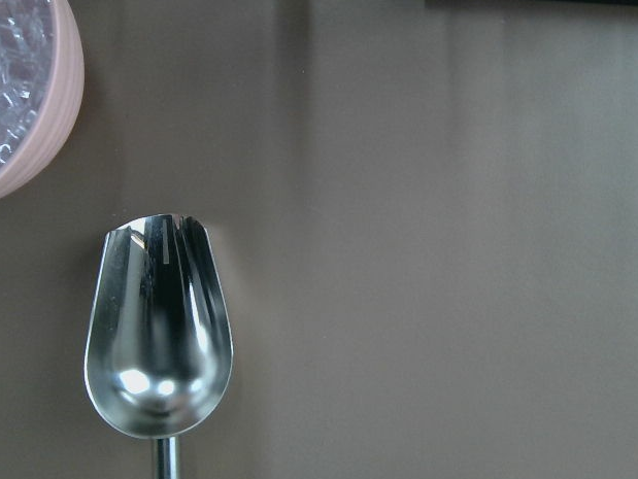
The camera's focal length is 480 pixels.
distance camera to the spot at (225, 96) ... 13.7 in.
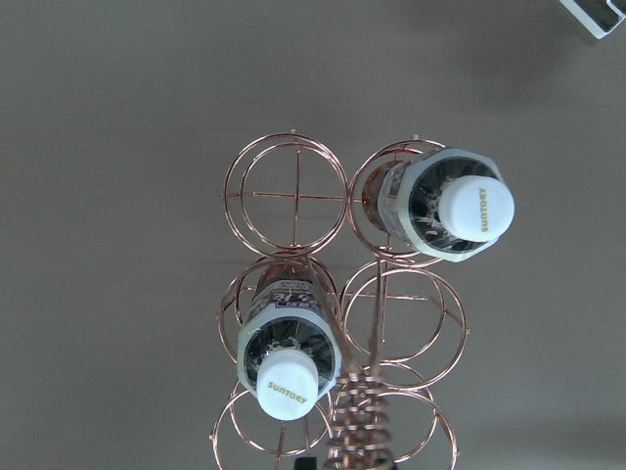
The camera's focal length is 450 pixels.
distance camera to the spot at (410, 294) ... 21.5 in.
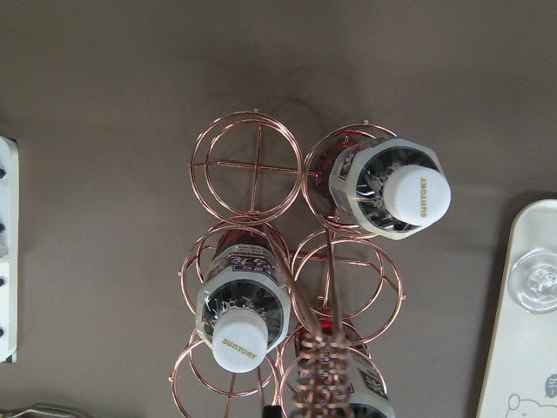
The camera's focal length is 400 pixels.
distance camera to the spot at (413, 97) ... 15.7 in.
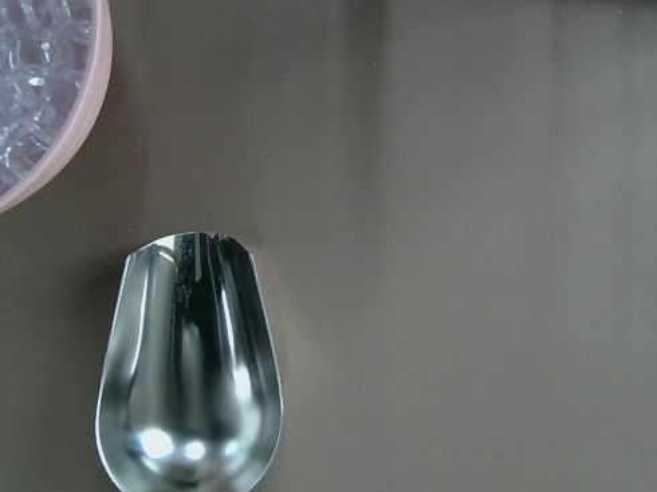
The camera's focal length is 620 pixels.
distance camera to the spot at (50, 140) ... 11.7 in.
